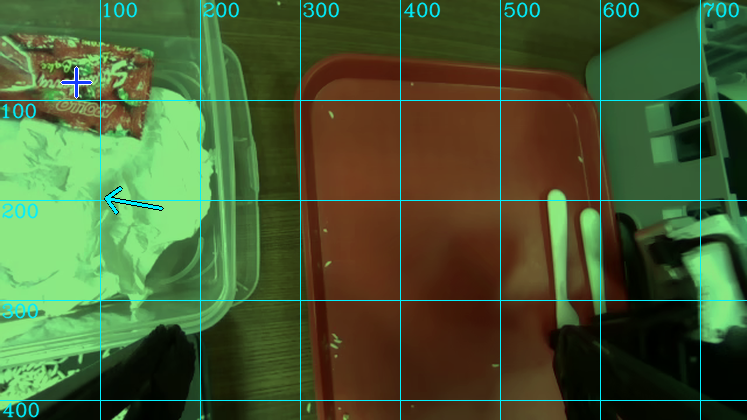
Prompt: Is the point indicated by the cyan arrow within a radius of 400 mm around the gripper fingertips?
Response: yes

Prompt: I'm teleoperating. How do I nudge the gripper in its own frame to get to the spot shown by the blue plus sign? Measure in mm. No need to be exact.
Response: 177 to the left, then 43 up, then 163 forward

